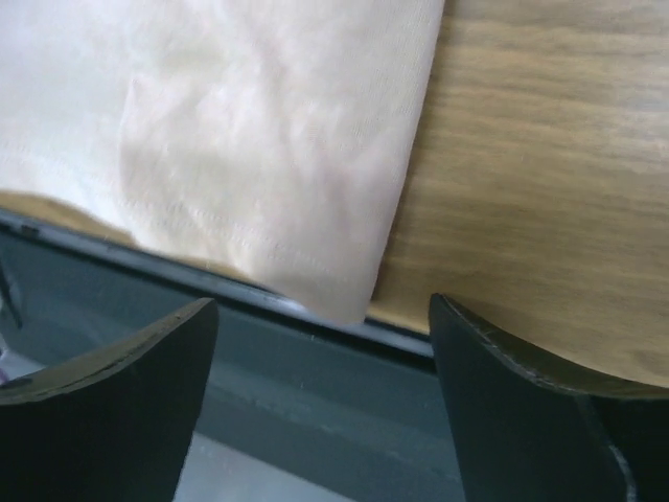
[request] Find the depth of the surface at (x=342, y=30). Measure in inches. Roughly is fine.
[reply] 5 inches
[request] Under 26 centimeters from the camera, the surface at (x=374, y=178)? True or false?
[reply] true
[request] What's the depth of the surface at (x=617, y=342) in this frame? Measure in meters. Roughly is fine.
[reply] 0.13 meters
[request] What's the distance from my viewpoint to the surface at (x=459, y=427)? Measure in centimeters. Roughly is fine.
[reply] 12 centimeters
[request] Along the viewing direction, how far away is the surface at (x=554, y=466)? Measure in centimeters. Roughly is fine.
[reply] 7 centimeters
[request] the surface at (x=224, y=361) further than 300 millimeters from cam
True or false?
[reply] false
